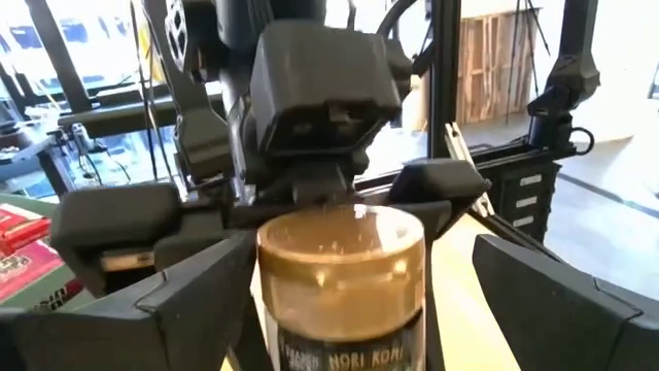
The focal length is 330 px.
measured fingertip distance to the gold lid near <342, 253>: 2.0 cm
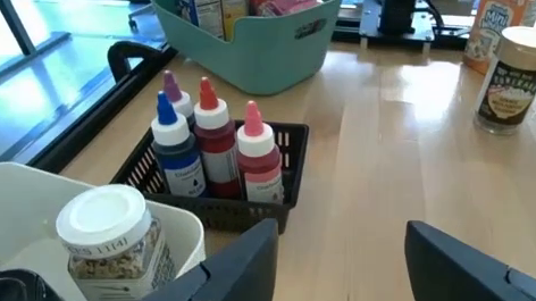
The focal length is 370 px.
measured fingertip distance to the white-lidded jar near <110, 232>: 13.3 cm
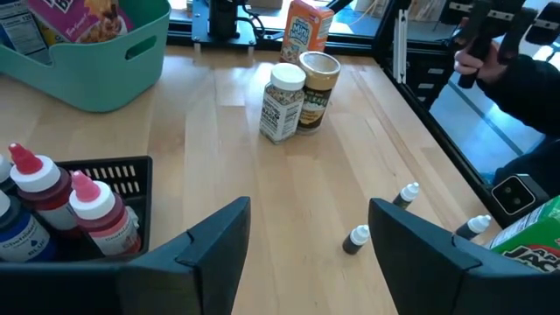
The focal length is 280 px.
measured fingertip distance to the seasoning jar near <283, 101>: 27.5 cm
